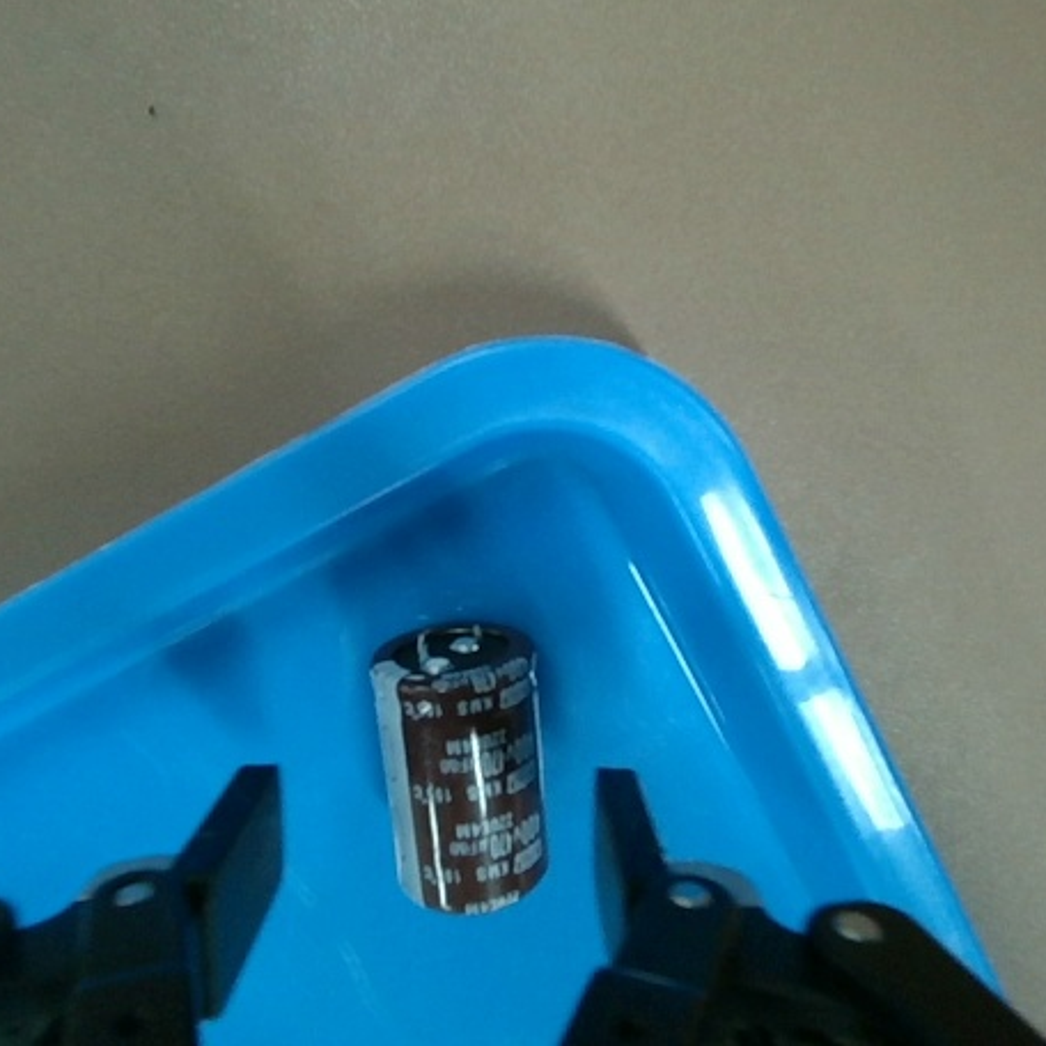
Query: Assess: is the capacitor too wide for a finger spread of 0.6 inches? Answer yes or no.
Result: yes
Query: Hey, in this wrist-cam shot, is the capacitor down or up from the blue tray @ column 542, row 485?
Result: down
